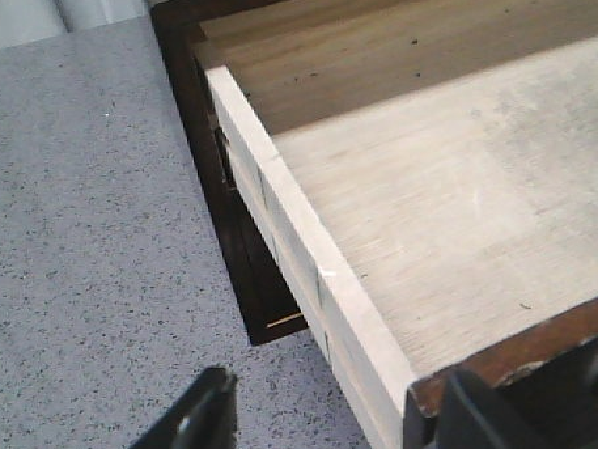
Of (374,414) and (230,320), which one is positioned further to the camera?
(230,320)

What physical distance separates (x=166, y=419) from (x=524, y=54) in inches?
12.40

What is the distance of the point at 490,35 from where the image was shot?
36.1cm

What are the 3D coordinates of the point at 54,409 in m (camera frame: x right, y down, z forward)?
(-0.137, 0.104, 0.374)

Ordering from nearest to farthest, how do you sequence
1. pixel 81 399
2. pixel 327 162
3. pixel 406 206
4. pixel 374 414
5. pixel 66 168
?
1. pixel 374 414
2. pixel 406 206
3. pixel 327 162
4. pixel 81 399
5. pixel 66 168

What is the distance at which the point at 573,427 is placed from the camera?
6.86 inches

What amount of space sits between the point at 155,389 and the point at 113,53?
0.439 meters

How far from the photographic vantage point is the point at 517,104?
12.56 inches

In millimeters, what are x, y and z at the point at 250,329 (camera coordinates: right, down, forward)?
(-28, 61, 374)

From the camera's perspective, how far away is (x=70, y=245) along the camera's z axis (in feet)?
1.567

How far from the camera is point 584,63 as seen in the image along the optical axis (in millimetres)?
335

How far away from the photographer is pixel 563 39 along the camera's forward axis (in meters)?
0.352

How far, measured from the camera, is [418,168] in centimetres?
29.5

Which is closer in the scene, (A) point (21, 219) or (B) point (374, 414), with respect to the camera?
(B) point (374, 414)

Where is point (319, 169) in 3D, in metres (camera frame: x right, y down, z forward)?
(0.010, -0.026, 0.301)

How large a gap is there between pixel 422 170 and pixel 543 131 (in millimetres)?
64

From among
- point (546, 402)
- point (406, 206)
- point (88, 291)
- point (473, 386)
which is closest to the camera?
point (473, 386)

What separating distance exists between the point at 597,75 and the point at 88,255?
0.346 metres

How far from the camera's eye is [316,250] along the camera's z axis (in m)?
0.199

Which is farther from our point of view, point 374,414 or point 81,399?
point 81,399

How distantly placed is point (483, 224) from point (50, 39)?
622mm

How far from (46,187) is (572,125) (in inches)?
15.92

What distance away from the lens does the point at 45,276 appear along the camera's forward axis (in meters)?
0.455
